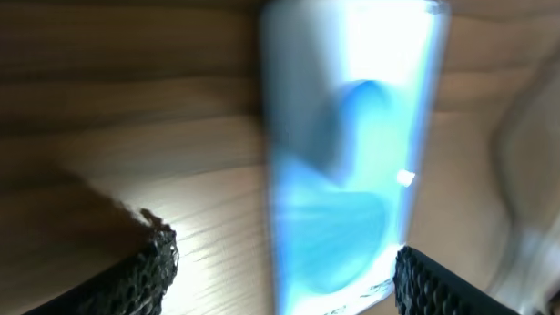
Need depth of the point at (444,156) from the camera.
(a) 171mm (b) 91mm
a
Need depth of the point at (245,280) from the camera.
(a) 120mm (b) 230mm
a
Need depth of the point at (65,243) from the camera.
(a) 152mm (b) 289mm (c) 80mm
c
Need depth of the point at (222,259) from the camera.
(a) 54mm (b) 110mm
b
